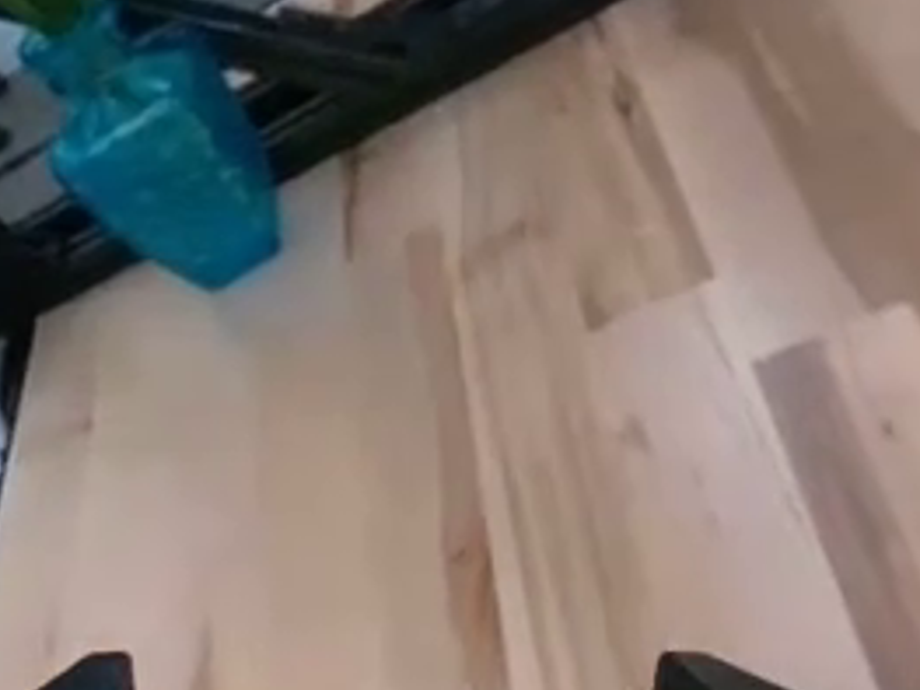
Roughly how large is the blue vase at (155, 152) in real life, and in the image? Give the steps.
Actual size ≈ 12.3 cm
Opposite edges: (81, 23), (229, 281)
Size in pixels = √((229 - 81)² + (281 - 23)²) = 297 px
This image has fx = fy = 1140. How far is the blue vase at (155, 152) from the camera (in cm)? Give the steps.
Distance from the camera = focal length × actual size / size in pixels = 1140 × 12.3 / 297 = 47.2 cm
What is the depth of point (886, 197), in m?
0.339
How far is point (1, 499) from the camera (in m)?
0.516
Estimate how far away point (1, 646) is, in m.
0.452
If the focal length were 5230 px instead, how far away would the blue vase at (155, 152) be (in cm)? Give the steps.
Distance from the camera = focal length × actual size / size in pixels = 5230 × 12.3 / 297 = 216.6 cm
